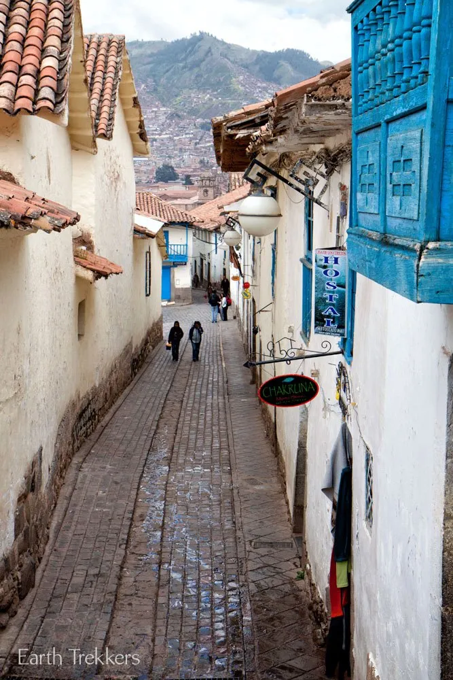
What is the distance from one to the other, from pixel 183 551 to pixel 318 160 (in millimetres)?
4729

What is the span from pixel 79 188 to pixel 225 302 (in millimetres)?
19428

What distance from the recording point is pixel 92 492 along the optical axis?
36.1 ft

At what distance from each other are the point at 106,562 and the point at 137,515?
1.46 m

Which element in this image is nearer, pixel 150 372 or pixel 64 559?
pixel 64 559

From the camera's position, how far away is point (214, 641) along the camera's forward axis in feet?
24.4

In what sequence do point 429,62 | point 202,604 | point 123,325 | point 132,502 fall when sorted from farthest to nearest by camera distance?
point 123,325, point 132,502, point 202,604, point 429,62

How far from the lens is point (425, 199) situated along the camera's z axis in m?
2.85

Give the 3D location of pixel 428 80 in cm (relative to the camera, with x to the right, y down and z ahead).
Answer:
(72, -92, 284)

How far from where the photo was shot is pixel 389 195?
3.41m

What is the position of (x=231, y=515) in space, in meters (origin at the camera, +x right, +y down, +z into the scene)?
(0.06, 2.29, 10.44)

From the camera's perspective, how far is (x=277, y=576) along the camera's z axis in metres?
8.70

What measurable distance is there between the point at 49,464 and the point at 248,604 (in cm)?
326

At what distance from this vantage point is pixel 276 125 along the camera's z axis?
23.4ft

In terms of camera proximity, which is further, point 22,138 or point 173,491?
point 173,491

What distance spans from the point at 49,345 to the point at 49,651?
4020mm

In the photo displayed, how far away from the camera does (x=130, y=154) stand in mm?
19516

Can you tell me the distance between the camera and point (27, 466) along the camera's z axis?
839 cm

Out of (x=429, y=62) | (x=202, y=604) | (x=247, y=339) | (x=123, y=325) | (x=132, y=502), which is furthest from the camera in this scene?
(x=247, y=339)

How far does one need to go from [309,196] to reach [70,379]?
565 centimetres

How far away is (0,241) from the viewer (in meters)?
7.23

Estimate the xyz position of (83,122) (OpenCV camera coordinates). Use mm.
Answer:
(-2191, -3317, 12211)

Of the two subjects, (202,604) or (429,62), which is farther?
(202,604)
